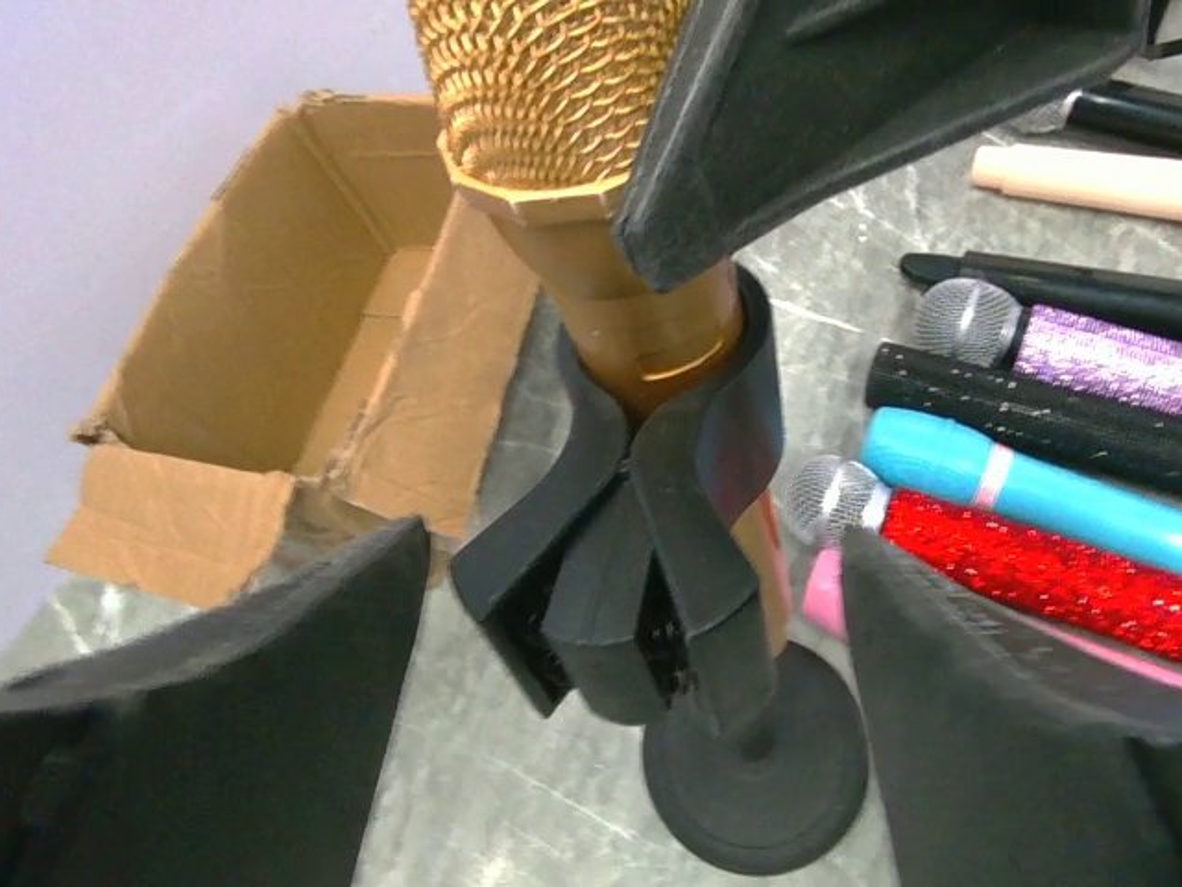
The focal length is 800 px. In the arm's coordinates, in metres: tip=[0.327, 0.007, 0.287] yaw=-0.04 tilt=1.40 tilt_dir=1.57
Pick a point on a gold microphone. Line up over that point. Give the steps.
Gold microphone: pixel (545, 65)
Where the gripper would land: (633, 542)
Gap right in the picture ≈ 0.003 m
Gap up in the picture ≈ 0.041 m
Picture right, in the arm's axes = (cos(yaw), sin(yaw)) = (cos(-0.04), sin(-0.04)) = (0.999, -0.040)
Picture up, in the arm's axes = (-sin(yaw), cos(yaw)) = (0.040, 0.999)
Move = gap right * picture right + gap up * picture up = 0.003 * (0.999, -0.040) + 0.041 * (0.040, 0.999) = (0.005, 0.041) m
New position = tip + move = (0.327, 0.007) + (0.005, 0.041) = (0.332, 0.048) m
Distance to move = sqrt(0.005^2 + 0.041^2) = 0.041 m
Lined up before the move (within 0.02 m)? 0.041 >= 0.02, so no
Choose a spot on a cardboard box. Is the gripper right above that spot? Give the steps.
Cardboard box: pixel (290, 424)
Where the gripper would land: (633, 542)
Gap right in the picture ≈ -0.291 m
Gap up in the picture ≈ 0.199 m
Picture right, in the arm's axes = (cos(yaw), sin(yaw)) = (cos(-0.04), sin(-0.04)) = (0.999, -0.040)
Picture up, in the arm's axes = (-sin(yaw), cos(yaw)) = (0.040, 0.999)
Move = gap right * picture right + gap up * picture up = -0.291 * (0.999, -0.040) + 0.199 * (0.040, 0.999) = (-0.283, 0.210) m
New position = tip + move = (0.327, 0.007) + (-0.283, 0.210) = (0.044, 0.217) m
Distance to move = sqrt((-0.283)^2 + 0.210^2) = 0.352 m
Lined up (within 0.02 m)? 0.352 >= 0.02, so no
